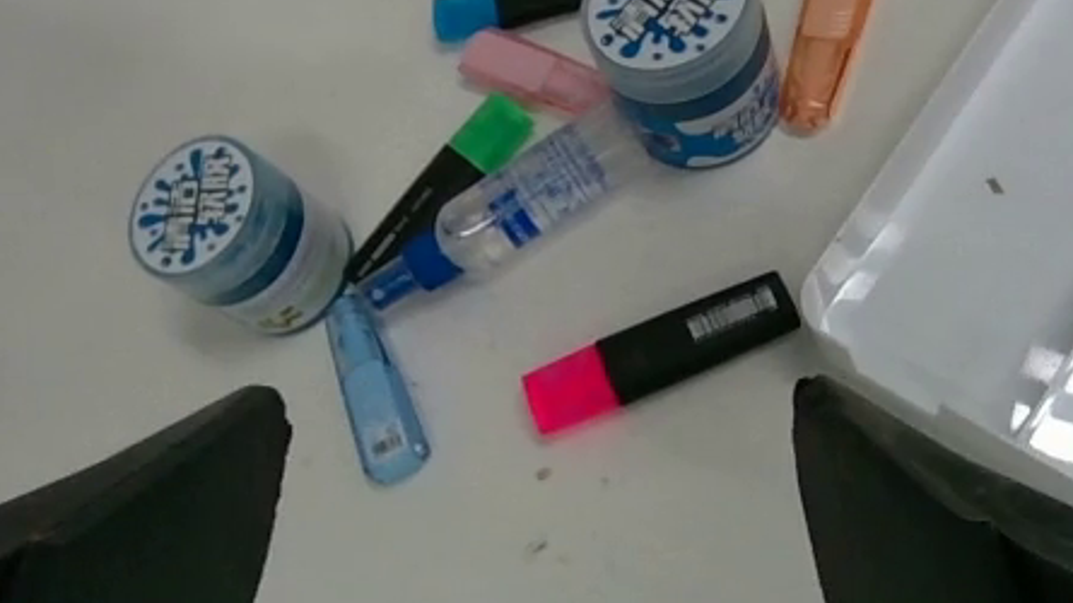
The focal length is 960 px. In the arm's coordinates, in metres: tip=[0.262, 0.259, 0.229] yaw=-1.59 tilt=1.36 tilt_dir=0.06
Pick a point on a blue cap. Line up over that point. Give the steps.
Blue cap: pixel (466, 10)
Where the gripper would land: (765, 589)
Error right in the picture ≈ -0.107 m
Error up in the picture ≈ 0.259 m
Picture right, in the arm's axes = (cos(yaw), sin(yaw)) = (cos(-1.59), sin(-1.59)) = (-0.019, -1.000)
Picture up, in the arm's axes = (-sin(yaw), cos(yaw)) = (1.000, -0.019)
Move = error right × picture right + error up × picture up = -0.107 × (-0.019, -1.000) + 0.259 × (1.000, -0.019) = (0.261, 0.102) m
Target = tip + move = (0.262, 0.259) + (0.261, 0.102) = (0.523, 0.361) m
Distance to move = √(0.261² + 0.102²) = 0.280 m
Lined up to begin with (within 0.02 m)? 0.280 ≥ 0.02, so no
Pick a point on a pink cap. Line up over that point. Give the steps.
Pink cap: pixel (500, 63)
Where the gripper would land: (765, 589)
Error right in the picture ≈ -0.091 m
Error up in the picture ≈ 0.227 m
Picture right, in the arm's axes = (cos(yaw), sin(yaw)) = (cos(-1.59), sin(-1.59)) = (-0.019, -1.000)
Picture up, in the arm's axes = (-sin(yaw), cos(yaw)) = (1.000, -0.019)
Move = error right × picture right + error up × picture up = -0.091 × (-0.019, -1.000) + 0.227 × (1.000, -0.019) = (0.229, 0.087) m
Target = tip + move = (0.262, 0.259) + (0.229, 0.087) = (0.491, 0.346) m
Distance to move = √(0.229² + 0.087²) = 0.245 m
Lined up to begin with (within 0.02 m)? 0.245 ≥ 0.02, so no
